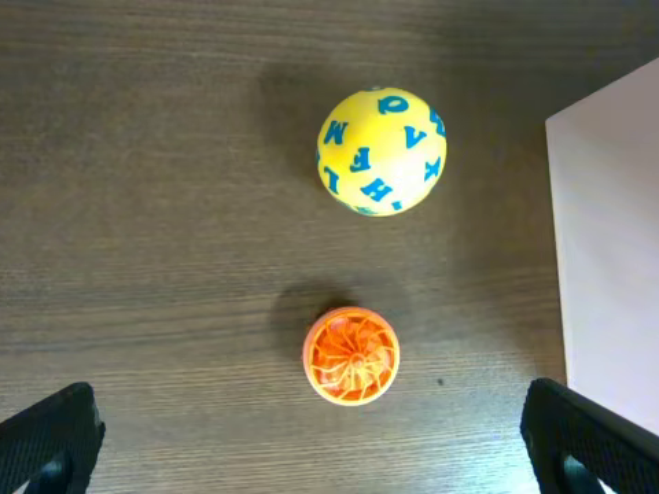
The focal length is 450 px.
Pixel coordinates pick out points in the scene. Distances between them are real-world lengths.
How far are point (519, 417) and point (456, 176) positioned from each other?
15.2 cm

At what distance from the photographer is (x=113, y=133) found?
0.25m

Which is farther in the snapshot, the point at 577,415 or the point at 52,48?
the point at 52,48

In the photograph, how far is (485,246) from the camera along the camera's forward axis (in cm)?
27.7

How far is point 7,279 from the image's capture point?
236 mm

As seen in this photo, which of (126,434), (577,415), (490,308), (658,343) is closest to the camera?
(577,415)

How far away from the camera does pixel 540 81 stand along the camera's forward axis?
0.955ft

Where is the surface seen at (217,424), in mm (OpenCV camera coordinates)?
(-63, 100, 247)

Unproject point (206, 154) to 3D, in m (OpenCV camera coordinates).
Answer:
(-0.071, -0.054, 0.257)

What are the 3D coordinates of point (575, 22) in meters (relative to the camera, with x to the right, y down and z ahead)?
(0.163, -0.149, 0.298)

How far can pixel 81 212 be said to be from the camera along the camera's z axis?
24.4 cm

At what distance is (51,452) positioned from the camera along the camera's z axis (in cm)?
7.7

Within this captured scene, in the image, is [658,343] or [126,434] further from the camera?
[126,434]

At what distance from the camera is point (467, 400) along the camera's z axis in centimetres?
26.8

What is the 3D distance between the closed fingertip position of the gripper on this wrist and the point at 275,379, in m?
0.17

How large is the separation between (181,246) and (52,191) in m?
0.08

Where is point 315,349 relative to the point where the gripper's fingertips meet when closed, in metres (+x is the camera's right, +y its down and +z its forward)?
(-0.004, 0.020, 0.139)

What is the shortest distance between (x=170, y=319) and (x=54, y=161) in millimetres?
110

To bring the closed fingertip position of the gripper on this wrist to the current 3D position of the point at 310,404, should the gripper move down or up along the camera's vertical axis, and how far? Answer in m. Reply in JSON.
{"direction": "down", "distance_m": 0.056}

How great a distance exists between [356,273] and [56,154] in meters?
0.18

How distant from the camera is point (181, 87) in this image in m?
0.26

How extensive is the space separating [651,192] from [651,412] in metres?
0.11

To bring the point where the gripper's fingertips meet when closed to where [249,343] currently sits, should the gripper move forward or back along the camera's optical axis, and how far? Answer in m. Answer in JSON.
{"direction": "forward", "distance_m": 0.157}

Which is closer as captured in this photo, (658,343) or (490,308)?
(658,343)

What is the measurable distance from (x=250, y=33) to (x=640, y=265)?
0.808ft

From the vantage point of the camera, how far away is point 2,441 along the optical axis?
6.6 cm

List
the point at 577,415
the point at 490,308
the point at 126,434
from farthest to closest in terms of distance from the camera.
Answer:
1. the point at 490,308
2. the point at 126,434
3. the point at 577,415
